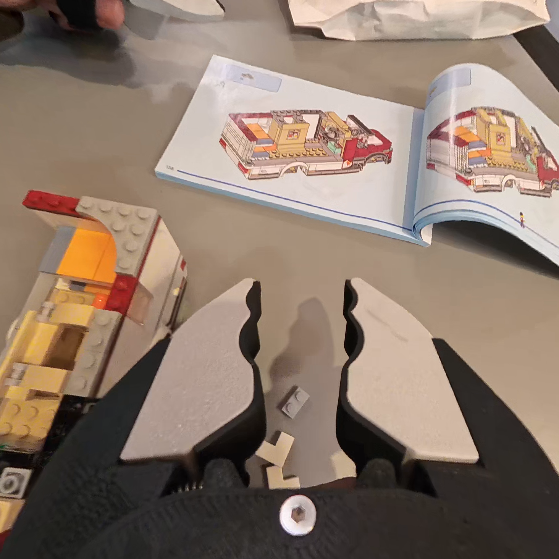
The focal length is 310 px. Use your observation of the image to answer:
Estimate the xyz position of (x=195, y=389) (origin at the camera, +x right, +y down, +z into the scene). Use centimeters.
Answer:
(-2.0, 2.8, 7.7)

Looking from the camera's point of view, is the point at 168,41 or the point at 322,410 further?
the point at 168,41

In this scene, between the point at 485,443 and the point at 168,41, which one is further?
the point at 168,41

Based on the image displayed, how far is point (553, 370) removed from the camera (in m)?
0.182

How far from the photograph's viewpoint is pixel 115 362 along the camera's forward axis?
0.421 feet

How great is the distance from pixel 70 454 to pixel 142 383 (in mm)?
20

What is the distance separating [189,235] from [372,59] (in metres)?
0.236

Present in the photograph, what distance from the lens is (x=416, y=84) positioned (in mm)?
281

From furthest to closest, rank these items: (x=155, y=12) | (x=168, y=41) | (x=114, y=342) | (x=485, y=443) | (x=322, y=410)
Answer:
(x=168, y=41) → (x=155, y=12) → (x=322, y=410) → (x=114, y=342) → (x=485, y=443)

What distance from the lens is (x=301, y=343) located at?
0.610ft

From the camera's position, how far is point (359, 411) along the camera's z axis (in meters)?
0.067

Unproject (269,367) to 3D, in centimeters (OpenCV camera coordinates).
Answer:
(-0.5, 5.3, 18.0)

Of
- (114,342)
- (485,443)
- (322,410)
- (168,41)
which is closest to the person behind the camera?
(485,443)

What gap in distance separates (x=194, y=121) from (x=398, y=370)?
0.785 ft

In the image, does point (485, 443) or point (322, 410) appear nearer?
point (485, 443)

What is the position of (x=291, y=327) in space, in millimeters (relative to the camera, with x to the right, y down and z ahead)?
(9, 31, 190)

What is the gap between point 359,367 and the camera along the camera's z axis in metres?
0.080

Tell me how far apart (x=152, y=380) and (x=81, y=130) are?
235 millimetres

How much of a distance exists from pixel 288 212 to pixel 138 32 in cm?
16.6

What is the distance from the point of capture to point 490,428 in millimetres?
61

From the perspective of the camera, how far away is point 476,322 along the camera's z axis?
194 millimetres

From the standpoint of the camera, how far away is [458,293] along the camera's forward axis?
0.202 metres

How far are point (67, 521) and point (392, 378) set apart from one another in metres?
0.071
